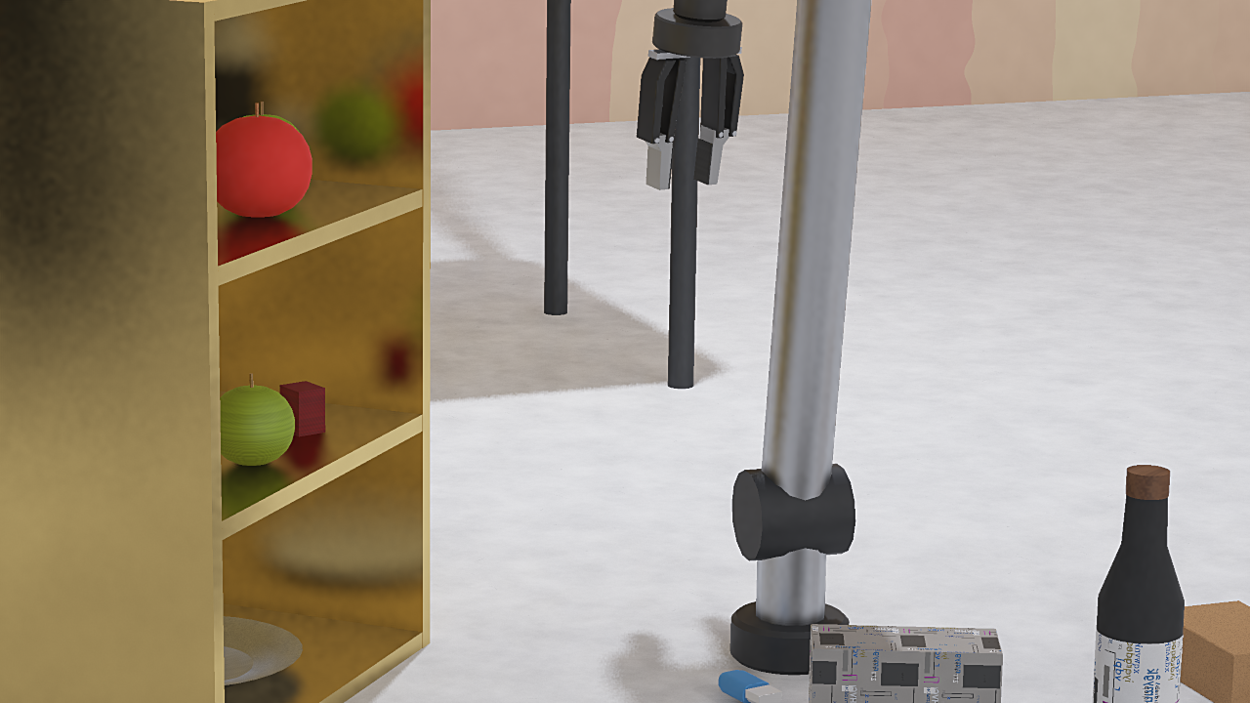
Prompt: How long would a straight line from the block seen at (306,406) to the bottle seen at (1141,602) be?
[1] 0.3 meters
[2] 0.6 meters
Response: [2] 0.6 meters

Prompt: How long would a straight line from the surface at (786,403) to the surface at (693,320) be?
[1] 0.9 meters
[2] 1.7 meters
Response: [1] 0.9 meters

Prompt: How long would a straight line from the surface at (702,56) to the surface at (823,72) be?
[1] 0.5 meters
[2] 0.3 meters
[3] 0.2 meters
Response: [2] 0.3 meters

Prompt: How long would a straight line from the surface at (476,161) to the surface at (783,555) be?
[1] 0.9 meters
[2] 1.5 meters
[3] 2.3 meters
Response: [3] 2.3 meters

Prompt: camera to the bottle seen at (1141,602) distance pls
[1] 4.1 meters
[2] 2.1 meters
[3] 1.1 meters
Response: [2] 2.1 meters

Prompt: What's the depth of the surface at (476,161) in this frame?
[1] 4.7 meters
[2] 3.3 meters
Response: [1] 4.7 meters

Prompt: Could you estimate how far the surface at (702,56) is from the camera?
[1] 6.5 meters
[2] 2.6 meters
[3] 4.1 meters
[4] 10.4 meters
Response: [2] 2.6 meters

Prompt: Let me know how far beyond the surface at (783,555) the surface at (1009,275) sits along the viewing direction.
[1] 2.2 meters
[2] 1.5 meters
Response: [2] 1.5 meters

